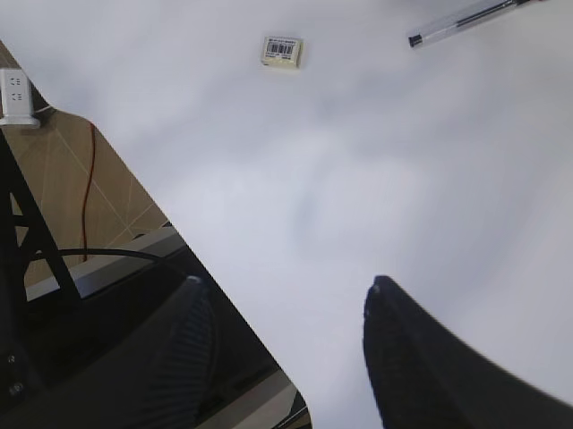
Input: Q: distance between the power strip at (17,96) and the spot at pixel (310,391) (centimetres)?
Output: Somewhere around 145.6 cm.
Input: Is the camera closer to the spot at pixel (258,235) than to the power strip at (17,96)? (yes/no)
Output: Yes.
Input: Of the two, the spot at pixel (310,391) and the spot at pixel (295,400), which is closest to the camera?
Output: Should be the spot at pixel (310,391).
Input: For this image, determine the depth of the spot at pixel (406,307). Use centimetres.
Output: That's 9.8 cm.
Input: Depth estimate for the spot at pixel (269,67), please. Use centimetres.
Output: Maybe 39.0 cm.
